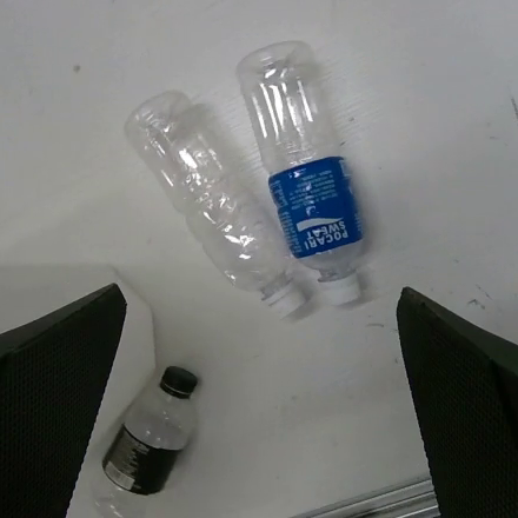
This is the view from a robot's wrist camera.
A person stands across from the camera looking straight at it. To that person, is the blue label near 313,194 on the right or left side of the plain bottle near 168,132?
left

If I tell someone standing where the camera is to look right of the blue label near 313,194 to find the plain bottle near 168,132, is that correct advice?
no

